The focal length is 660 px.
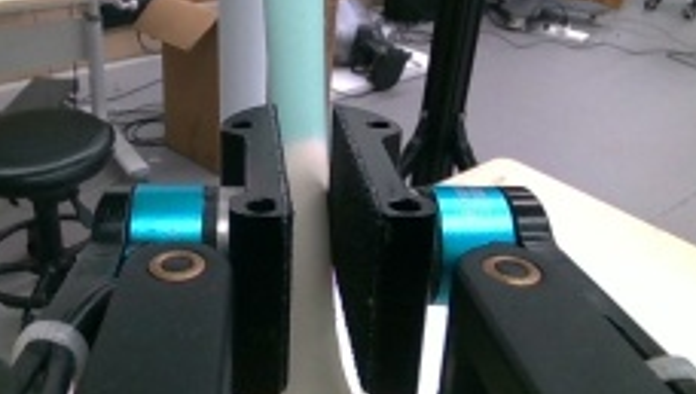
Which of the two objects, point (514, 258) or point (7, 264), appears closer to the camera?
point (514, 258)

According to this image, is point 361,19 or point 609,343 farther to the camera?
point 361,19

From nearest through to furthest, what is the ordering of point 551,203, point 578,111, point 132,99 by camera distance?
point 551,203 < point 132,99 < point 578,111

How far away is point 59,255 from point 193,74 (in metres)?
0.695

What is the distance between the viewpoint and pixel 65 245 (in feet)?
4.923

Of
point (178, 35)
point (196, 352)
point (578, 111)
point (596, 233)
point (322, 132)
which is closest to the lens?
point (196, 352)

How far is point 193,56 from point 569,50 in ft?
7.765

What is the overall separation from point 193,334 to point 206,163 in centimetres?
207.3

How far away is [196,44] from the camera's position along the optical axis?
1.772 metres

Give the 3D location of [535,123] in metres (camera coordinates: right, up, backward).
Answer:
(0.729, 0.299, -2.762)

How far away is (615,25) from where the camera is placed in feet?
13.128

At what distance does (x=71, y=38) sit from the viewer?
6.537 ft

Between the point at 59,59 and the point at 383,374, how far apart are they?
85.66 inches

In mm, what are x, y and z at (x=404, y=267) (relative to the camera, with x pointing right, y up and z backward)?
(6, -8, -81)

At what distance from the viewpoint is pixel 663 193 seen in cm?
237.0

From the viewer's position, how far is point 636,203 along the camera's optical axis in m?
2.301

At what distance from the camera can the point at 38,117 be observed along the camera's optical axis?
134.5cm

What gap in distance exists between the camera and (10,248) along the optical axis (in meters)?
1.544

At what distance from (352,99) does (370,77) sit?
15.9cm

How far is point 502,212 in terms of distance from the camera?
0.086m

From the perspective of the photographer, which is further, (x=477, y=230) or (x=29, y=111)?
(x=29, y=111)

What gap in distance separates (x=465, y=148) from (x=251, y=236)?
73.17 inches

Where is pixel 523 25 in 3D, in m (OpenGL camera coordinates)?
(0.970, 0.970, -3.850)
